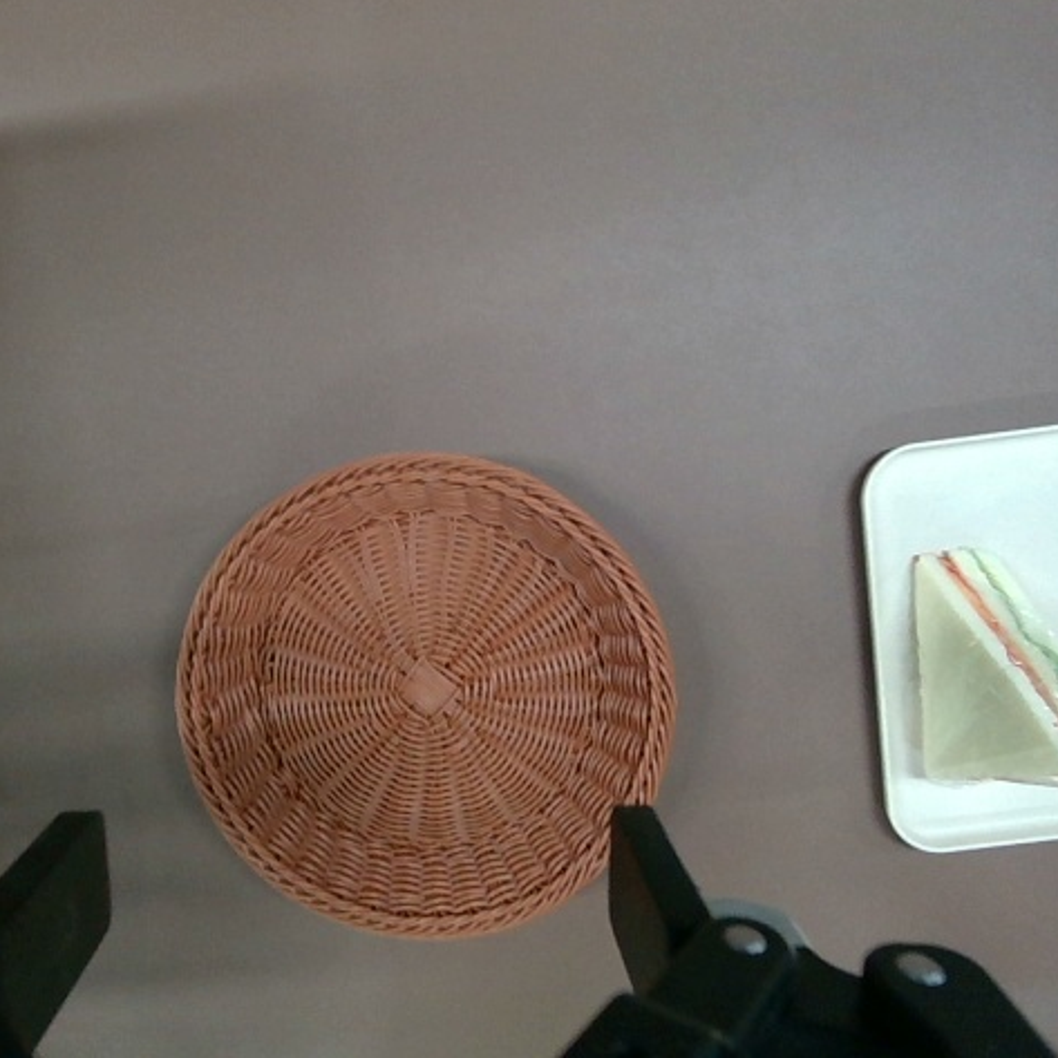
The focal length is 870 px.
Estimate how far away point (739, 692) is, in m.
0.56
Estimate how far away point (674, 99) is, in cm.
51.9
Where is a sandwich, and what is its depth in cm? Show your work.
Position in the image: (1009, 701)
Opposite edges: (1013, 579), (1023, 780)
Size in the image = √((1023 − 1013)² + (780 − 579)²) = 201 px
Physical size ≈ 12.0 cm
Distance from the camera = focal length × physical size ÷ size in the image = 870 × 12.0 ÷ 201 = 51.9 cm
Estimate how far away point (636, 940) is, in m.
0.13
